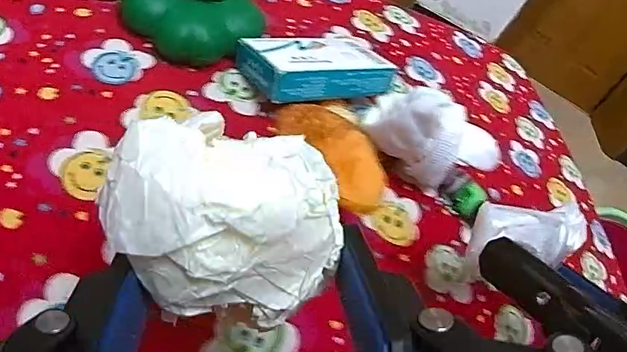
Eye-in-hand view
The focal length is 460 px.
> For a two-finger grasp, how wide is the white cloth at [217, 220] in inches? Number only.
2.2
